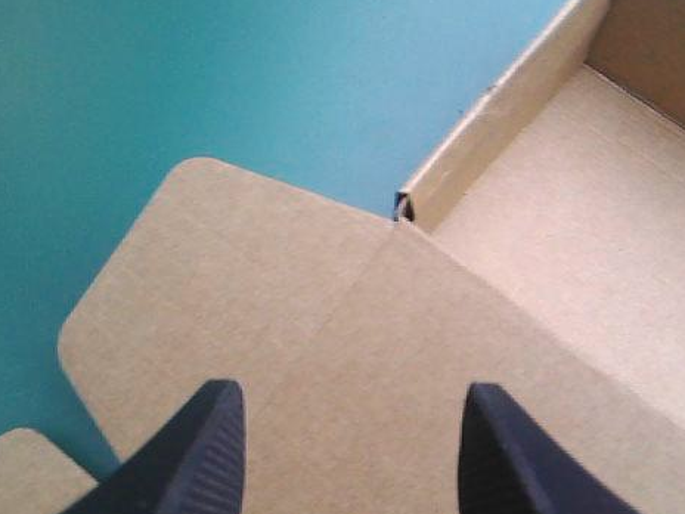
Query: distance from camera to the surface at (x=262, y=22)?
Result: 457mm
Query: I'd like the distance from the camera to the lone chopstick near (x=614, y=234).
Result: I can't tell, because I don't see any lone chopstick.
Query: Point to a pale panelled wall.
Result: This photo doesn't show any pale panelled wall.
